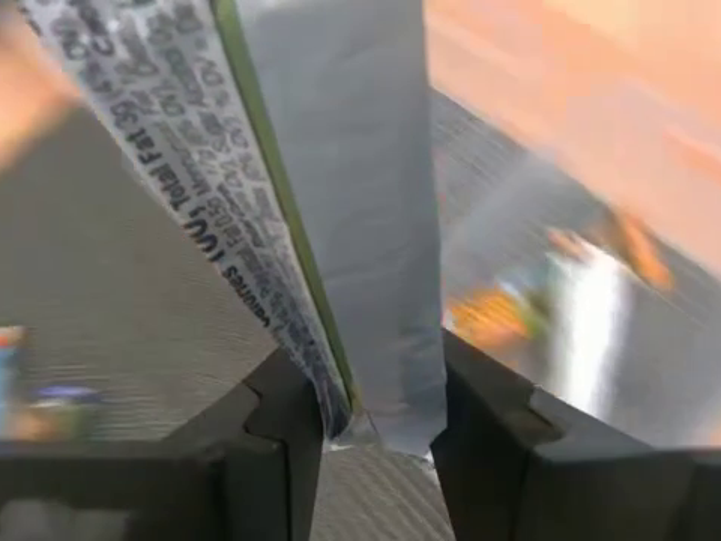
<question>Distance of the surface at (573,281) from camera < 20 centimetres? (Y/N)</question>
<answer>N</answer>
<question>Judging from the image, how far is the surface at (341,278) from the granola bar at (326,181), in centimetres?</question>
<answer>My estimate is 1.5 centimetres.</answer>
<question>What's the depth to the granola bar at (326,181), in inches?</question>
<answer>It's 2.3 inches away.</answer>
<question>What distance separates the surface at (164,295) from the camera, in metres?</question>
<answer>Its depth is about 0.327 metres.</answer>
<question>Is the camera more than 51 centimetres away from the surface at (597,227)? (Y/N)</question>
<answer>N</answer>
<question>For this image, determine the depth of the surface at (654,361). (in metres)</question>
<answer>Roughly 0.271 metres from the viewpoint.</answer>
